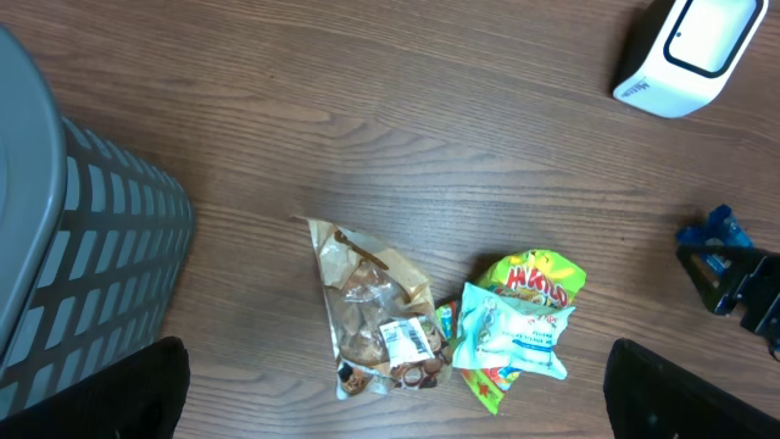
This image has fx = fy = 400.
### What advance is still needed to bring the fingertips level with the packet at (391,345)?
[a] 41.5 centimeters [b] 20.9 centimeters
b

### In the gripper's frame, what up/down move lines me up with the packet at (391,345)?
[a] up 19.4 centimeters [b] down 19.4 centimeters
b

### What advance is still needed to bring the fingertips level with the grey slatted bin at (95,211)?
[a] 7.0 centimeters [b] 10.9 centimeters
b

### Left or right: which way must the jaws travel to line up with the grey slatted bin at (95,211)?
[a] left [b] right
a

